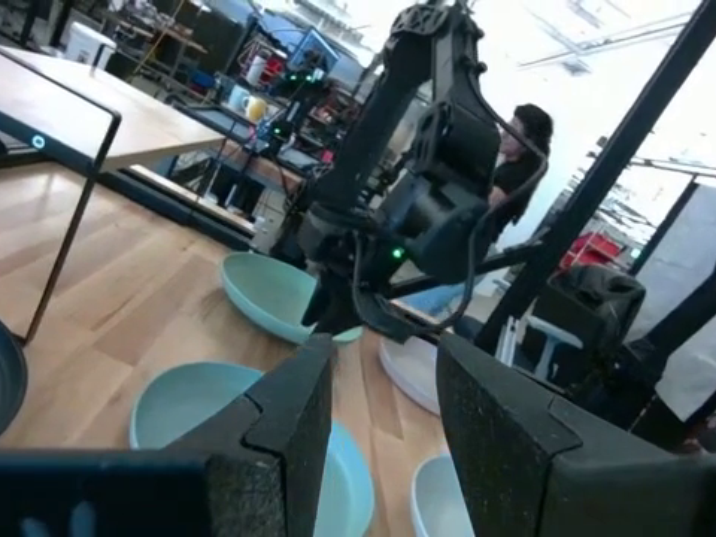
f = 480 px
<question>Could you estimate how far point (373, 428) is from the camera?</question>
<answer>19.3 inches</answer>
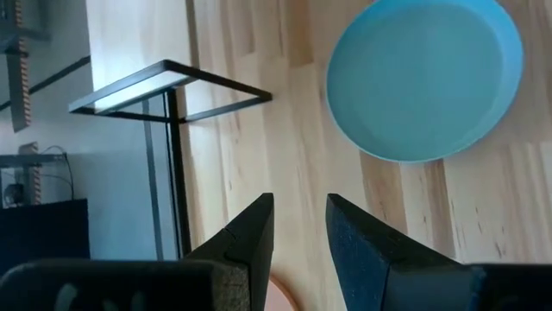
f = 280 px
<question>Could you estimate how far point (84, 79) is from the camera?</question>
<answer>94.2 inches</answer>
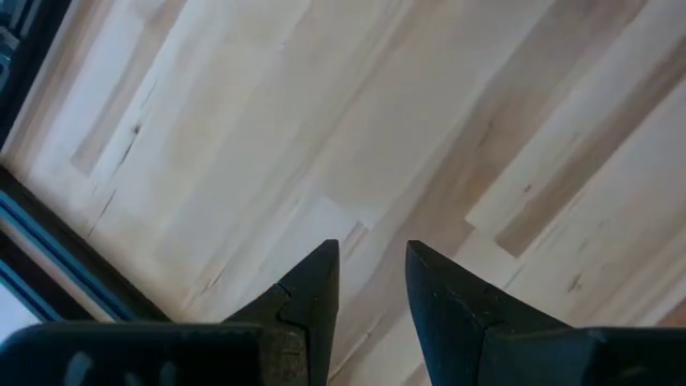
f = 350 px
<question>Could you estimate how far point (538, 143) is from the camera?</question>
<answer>8.8 inches</answer>
